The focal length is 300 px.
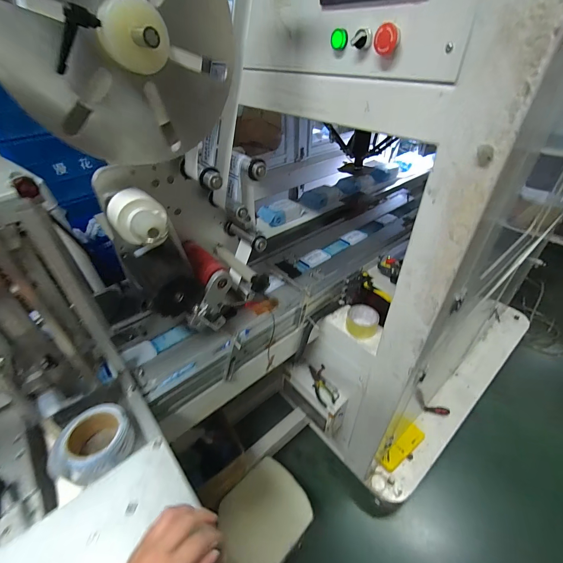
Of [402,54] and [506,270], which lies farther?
[506,270]

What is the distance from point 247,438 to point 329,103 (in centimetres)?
126.9

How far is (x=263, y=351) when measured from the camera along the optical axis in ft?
2.582

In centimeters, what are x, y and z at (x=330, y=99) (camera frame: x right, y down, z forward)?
(9.5, -35.4, 58.0)

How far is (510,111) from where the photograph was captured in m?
0.378

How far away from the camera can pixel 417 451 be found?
1.212m

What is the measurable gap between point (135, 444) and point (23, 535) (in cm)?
16.1

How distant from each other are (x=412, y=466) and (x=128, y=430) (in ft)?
3.692

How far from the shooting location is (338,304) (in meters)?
0.916

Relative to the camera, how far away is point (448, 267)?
53.0 cm

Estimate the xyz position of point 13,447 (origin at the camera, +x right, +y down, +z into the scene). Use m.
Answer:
(-0.427, 0.264, 0.474)

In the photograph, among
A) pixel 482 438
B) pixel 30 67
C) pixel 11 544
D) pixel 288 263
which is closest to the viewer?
pixel 30 67

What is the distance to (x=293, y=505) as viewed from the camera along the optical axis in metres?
1.040

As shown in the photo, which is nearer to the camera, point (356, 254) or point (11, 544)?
point (11, 544)

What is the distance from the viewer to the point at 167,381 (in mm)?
623

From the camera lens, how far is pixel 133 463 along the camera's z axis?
1.486ft

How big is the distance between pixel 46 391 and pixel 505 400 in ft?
7.099

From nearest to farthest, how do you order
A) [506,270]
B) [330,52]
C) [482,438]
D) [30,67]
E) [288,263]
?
[30,67]
[330,52]
[288,263]
[506,270]
[482,438]

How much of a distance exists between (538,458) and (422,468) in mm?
816

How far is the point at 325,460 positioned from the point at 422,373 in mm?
784

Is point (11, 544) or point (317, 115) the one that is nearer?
point (11, 544)

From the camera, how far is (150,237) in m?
0.487

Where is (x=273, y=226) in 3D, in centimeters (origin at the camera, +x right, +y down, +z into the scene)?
(-3.2, -22.3, 119.6)
